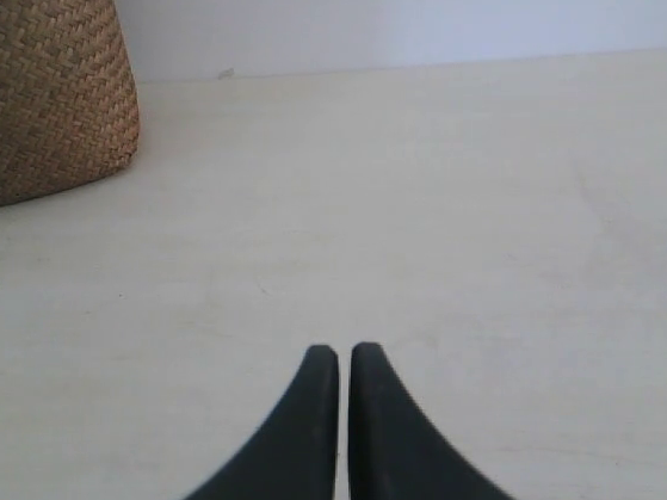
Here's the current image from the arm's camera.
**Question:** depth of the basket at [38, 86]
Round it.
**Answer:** about 0.44 m

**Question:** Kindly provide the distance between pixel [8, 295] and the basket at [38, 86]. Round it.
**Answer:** about 0.16 m

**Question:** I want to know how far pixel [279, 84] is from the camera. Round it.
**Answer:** about 0.64 m

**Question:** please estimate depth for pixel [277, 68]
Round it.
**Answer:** about 0.65 m

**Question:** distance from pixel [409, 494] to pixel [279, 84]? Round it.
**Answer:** about 0.61 m

